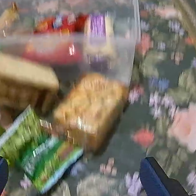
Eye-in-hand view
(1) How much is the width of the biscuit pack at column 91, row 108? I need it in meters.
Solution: About 0.052 m across.
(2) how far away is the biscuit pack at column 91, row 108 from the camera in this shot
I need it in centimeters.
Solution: The camera is 17.1 cm from the biscuit pack at column 91, row 108.
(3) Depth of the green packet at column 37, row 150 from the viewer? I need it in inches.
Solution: It's 6.4 in away.
